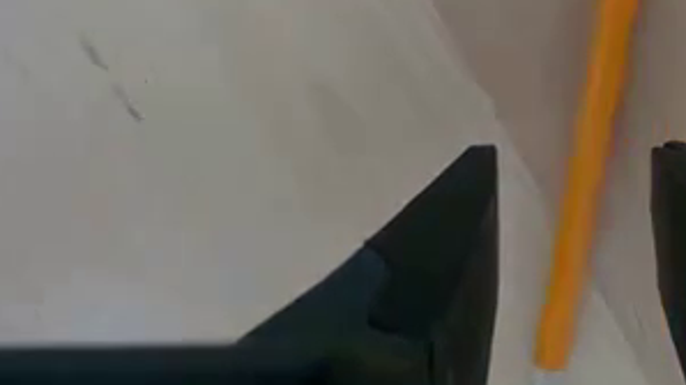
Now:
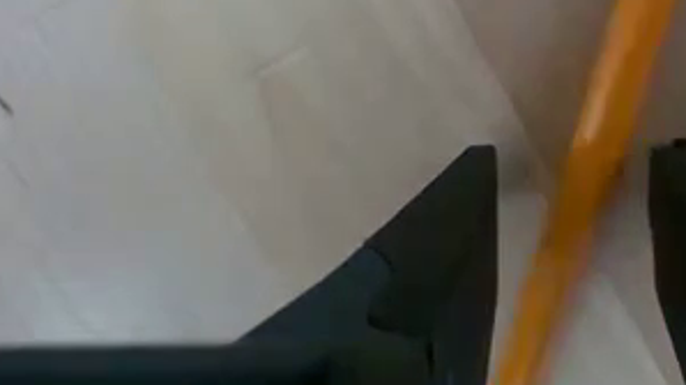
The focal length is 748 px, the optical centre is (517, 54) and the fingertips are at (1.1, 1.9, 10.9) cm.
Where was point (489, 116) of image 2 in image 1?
[481, 124]
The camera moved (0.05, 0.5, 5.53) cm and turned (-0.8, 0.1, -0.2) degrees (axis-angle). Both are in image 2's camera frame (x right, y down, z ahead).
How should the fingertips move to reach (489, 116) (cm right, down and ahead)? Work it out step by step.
Same point in image 1: (481, 124)
Lens distortion: too large to triangulate
Estimated depth: about 10.8 cm
Right of the camera = (x - centre x) * depth / focal length = (489 - 517) * 10.8 / 748 = -0.4 cm
Down from the camera = (y - centre y) * depth / focal length = (116 - 54) * 10.8 / 748 = 0.9 cm
From the fingertips = (right, down, depth) - fingertips = (-0.4, 0.9, 10.8) - (1.1, 1.9, 10.9) = (-1.5, -1.0, -0.1) cm
If I closed now, would that point be between the fingertips? yes
